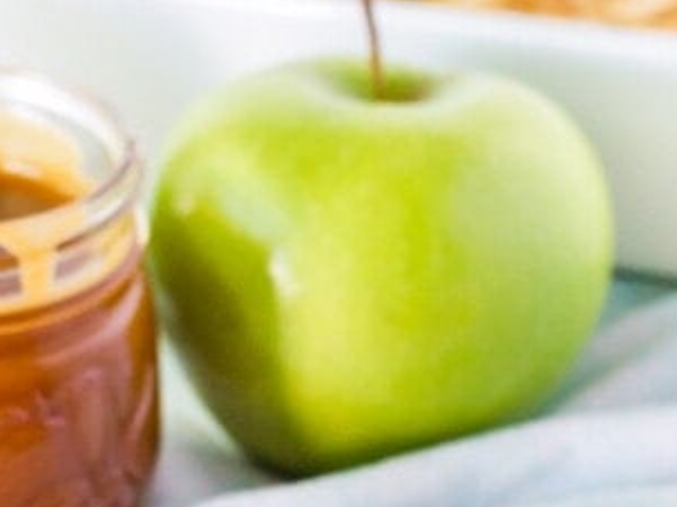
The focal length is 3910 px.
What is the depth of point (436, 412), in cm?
64.6
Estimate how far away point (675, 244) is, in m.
0.69
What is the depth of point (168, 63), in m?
0.69
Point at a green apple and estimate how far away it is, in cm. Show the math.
Pixel: (376, 257)
Edge pixels: (157, 284), (613, 226)
Apparent span = sqrt((613 - 157)**2 + (284 - 226)**2) = 460 px
True span ~ 7.5 cm
Distance from the camera = focal length * true span / apparent span = 3910 * 7.5 / 460 = 63.8 cm
